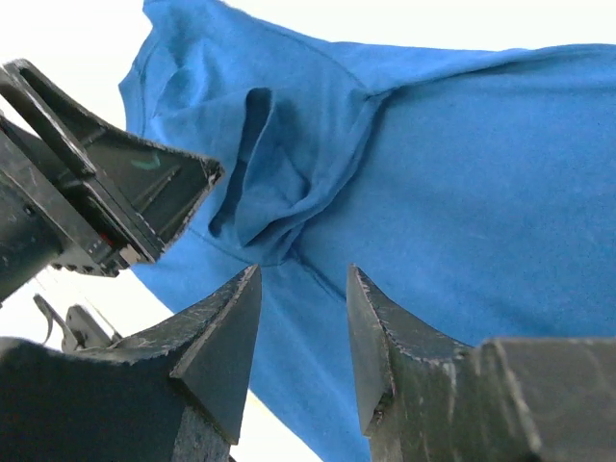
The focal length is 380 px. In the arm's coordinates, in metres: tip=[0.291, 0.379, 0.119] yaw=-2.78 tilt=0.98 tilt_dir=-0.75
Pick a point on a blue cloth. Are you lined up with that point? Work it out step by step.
Blue cloth: pixel (449, 172)
Going straight down, the gripper lands at: (400, 254)
Offset right in the picture ≈ 0.029 m
Offset up in the picture ≈ 0.048 m
Picture right, in the arm's axes = (cos(yaw), sin(yaw)) = (cos(-2.78), sin(-2.78)) = (-0.935, -0.354)
Picture up, in the arm's axes = (-sin(yaw), cos(yaw)) = (0.354, -0.935)
Move = offset right · picture right + offset up · picture up = 0.029 · (-0.935, -0.354) + 0.048 · (0.354, -0.935) = (-0.010, -0.055) m
New position = tip + move = (0.291, 0.379) + (-0.010, -0.055) = (0.281, 0.324) m
Length of the move = √((-0.010)² + (-0.055)²) = 0.056 m
Lined up (within 0.02 m)? 0.056 ≥ 0.02, so no
